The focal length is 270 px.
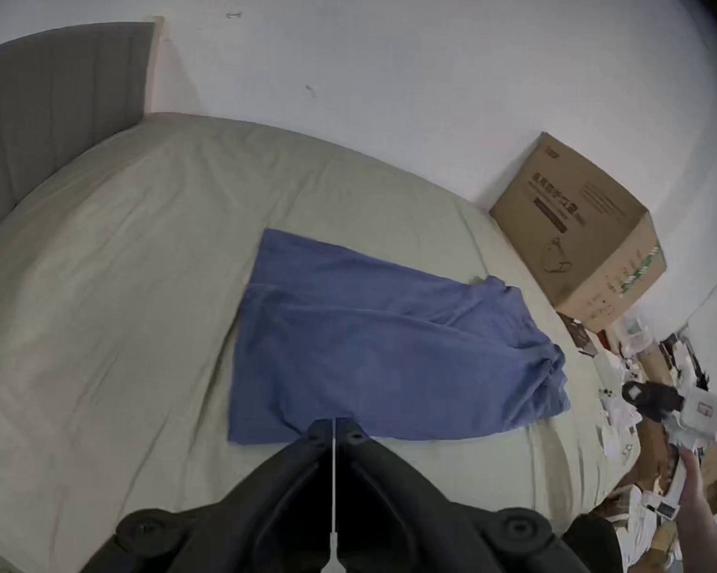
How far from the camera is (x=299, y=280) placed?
36.1 cm

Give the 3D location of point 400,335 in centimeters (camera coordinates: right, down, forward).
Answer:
(5.9, 6.8, 37.1)

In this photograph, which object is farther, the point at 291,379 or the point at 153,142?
the point at 153,142

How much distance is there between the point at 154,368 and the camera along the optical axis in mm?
203

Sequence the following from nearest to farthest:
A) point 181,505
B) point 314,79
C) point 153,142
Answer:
point 181,505
point 153,142
point 314,79

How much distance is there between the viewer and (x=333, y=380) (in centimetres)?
28.2

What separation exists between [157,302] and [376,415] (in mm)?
281

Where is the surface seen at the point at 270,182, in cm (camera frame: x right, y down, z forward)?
(-17.9, -22.3, 52.1)

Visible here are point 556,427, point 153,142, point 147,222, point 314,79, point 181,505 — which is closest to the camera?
point 181,505

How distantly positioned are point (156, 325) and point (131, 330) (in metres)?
0.030

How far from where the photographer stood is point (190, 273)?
29.4 centimetres

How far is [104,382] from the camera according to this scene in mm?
167

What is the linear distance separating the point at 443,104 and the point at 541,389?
95.6 cm

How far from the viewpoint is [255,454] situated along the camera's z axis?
197mm

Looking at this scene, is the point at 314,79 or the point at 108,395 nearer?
the point at 108,395

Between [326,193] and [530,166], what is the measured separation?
3.208 feet

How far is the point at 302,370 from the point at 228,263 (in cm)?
17.7

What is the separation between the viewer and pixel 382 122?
0.872 m

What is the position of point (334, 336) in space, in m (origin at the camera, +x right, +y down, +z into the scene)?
(-0.029, 0.061, 0.323)

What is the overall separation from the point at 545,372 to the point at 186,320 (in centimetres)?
59.6

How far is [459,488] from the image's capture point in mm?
245

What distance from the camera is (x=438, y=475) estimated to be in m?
0.248

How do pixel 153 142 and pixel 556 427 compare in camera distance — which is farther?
pixel 153 142
